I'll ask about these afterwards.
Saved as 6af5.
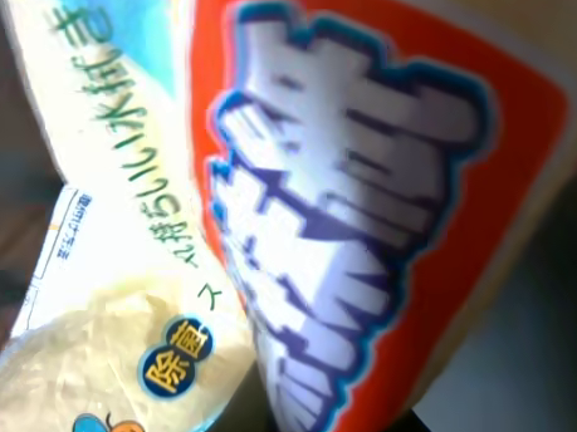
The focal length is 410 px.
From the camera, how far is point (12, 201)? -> 33.1 cm
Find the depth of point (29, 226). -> 32.5 cm
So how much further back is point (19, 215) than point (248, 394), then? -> 25.8 cm
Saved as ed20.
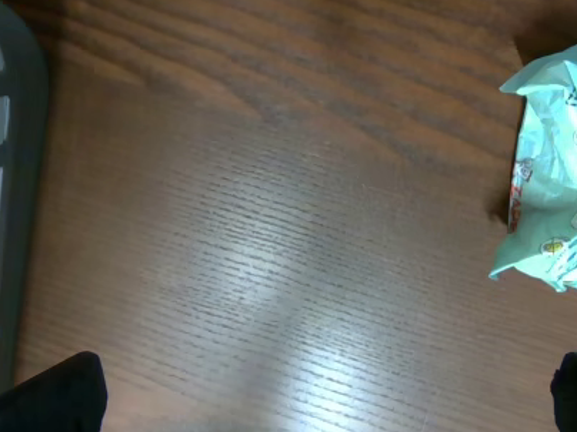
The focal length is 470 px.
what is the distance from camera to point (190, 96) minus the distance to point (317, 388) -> -4.1 cm
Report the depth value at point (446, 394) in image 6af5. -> 19.9 cm
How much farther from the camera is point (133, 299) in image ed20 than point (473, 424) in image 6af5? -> 8.5 cm
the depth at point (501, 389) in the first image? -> 19.6 cm
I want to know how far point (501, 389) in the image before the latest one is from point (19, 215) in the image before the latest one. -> 35.3 cm
